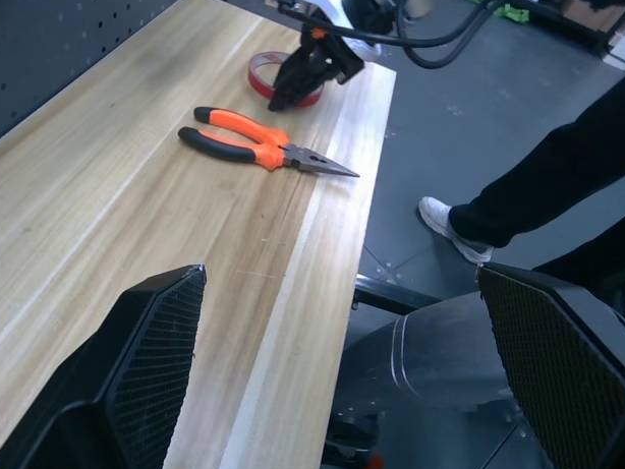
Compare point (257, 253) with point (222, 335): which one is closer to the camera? Point (222, 335) is closest.
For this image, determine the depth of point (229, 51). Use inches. It's roughly 17.7 inches from the lens.
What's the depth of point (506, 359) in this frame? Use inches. Around 3.6 inches.
